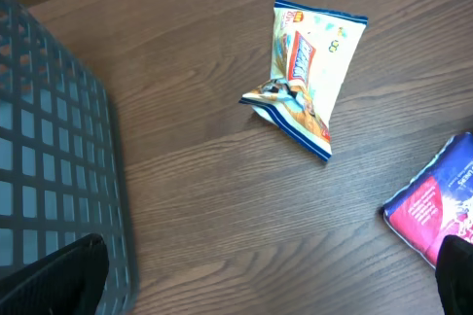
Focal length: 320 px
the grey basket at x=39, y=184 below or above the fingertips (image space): above
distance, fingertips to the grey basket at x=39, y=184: 27 cm
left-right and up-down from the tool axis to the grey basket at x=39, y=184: left 20 cm, down 8 cm
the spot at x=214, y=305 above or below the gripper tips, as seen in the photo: below
